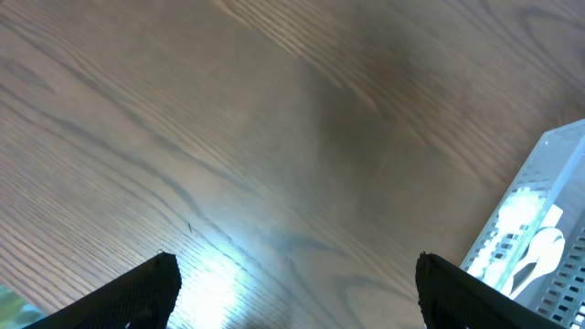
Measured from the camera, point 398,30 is 0.418 meters away.
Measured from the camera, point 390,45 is 0.415 meters away.
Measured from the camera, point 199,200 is 0.380 meters away.
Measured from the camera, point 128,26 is 0.401 meters away.
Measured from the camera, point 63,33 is 0.396 meters away.
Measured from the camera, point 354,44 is 0.412 meters away.
